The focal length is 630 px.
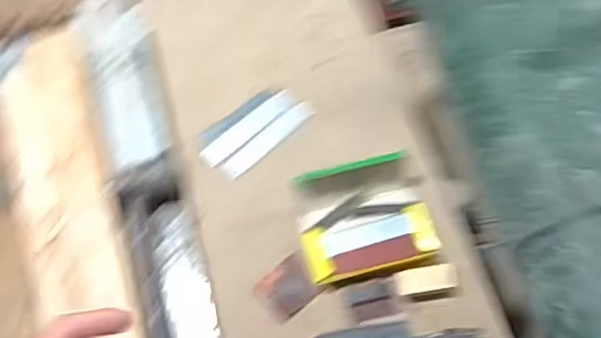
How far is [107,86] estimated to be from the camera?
77.3 cm

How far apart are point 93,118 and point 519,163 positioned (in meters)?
0.588

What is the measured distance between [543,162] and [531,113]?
0.072 metres

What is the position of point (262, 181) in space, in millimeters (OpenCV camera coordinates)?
(-43, 14, 708)

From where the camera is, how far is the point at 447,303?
0.636 m

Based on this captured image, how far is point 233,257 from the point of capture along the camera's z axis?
681 mm

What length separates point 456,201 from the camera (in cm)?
99.1

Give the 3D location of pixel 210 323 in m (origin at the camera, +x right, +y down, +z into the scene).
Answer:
(-0.093, 0.161, 0.657)

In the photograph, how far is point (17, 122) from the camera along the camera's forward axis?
2.373 ft

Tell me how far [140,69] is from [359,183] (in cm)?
32.8

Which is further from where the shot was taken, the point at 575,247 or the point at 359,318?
the point at 575,247

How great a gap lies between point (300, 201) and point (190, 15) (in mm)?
305

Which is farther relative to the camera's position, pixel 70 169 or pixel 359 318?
pixel 70 169

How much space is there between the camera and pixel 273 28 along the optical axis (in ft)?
2.599

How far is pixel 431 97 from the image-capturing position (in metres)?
1.017

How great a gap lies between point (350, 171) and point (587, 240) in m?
0.357

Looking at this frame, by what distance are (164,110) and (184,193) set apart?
4.82 inches

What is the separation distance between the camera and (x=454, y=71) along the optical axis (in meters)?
0.989

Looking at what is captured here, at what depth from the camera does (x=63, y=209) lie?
0.701 m

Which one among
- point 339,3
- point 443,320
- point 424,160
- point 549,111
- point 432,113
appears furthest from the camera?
point 432,113

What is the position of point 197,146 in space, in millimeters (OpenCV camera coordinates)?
(-119, -26, 727)

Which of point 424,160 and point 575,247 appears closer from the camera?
point 424,160

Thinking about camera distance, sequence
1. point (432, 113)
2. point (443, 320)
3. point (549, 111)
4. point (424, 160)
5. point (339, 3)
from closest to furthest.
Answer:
point (443, 320) → point (424, 160) → point (339, 3) → point (549, 111) → point (432, 113)
